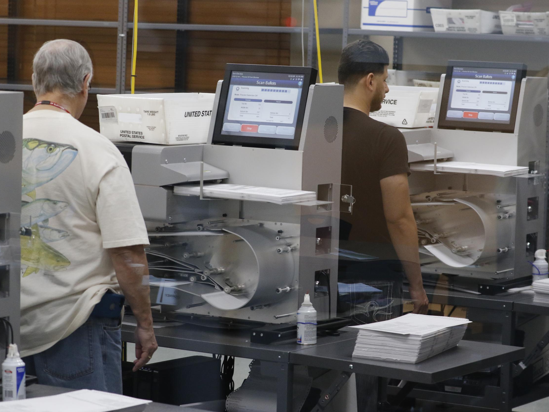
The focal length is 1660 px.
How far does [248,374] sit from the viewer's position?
5.32 metres

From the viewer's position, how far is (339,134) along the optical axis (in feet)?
17.1

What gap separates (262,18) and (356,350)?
15.3 ft

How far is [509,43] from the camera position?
729 cm

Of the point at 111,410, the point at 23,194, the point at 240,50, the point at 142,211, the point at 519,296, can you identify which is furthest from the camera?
the point at 240,50

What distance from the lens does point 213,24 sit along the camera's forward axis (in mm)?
9313

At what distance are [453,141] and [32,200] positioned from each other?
2.93m

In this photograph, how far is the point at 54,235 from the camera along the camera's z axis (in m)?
4.02

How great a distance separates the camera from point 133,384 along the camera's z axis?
18.9ft

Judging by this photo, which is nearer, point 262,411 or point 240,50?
point 262,411

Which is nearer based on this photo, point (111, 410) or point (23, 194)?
point (111, 410)

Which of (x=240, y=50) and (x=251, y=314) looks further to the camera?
(x=240, y=50)

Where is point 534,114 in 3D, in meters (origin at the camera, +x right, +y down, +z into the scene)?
(1.03, -0.36, 6.59)

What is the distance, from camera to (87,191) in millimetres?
3979

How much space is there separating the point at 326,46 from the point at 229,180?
326cm

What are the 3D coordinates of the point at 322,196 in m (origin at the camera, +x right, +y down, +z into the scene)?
(0.14, -0.03, 5.04)

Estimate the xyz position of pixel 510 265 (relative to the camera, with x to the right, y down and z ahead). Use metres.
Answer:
(0.90, 0.23, 6.36)

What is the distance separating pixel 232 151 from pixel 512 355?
1101mm

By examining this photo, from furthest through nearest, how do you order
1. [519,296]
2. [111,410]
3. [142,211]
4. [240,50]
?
[240,50] > [519,296] > [142,211] > [111,410]

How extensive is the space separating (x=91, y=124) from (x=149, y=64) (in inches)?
96.9

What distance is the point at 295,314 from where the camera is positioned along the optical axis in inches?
196

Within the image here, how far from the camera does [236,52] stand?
30.6 feet

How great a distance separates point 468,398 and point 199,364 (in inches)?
56.6
